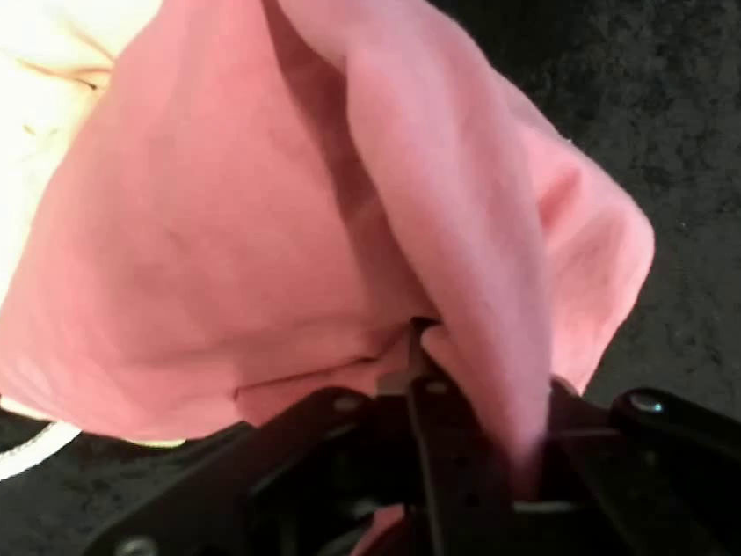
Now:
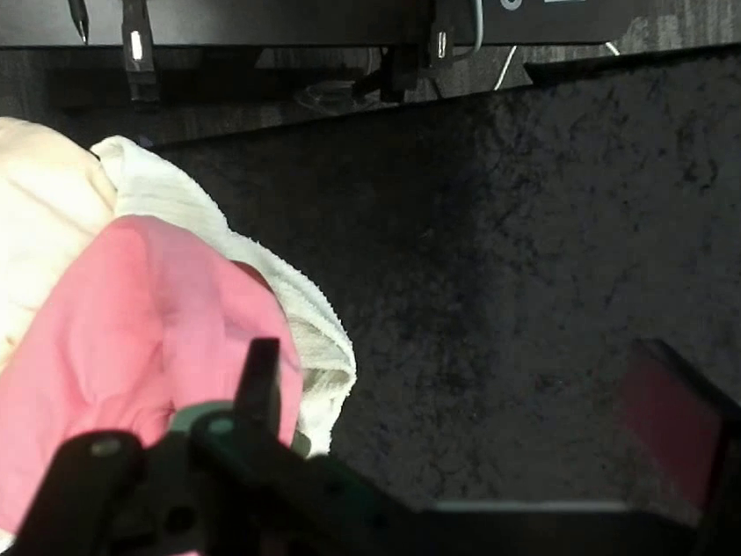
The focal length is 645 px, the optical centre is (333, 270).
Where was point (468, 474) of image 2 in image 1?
[675, 308]
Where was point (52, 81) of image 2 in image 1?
out of view
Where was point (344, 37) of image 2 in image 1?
out of view
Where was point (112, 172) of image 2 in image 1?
out of view
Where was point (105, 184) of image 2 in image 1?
out of view
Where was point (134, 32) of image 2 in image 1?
out of view
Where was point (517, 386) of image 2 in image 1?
out of view
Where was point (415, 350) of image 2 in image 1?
[600, 135]
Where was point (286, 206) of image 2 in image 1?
out of view
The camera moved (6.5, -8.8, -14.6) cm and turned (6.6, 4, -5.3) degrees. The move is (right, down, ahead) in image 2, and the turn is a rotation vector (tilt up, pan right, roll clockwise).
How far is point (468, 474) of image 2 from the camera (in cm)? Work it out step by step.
In image 1: (675, 308)
Lens distortion: small
Corrected for the turn = (675, 308) rotated by (-6.6, -4, 5.3) degrees = (616, 410)
Shift in x = 616 - 468 = 148 px
Pixels from centre = 616 - 333 = 283 px
Depth = (focal length · move right - pixels from centre · move ahead) / shift = (645 · 6.5 - 283 · (-14.6)) / 148 = (4192.5 - (-4131.8)) / 148 = 8324.3 / 148 = 56.2 cm
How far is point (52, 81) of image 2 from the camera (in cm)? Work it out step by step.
In image 1: out of view, so can't triangulate
Estimated depth ≈ 125.7 cm
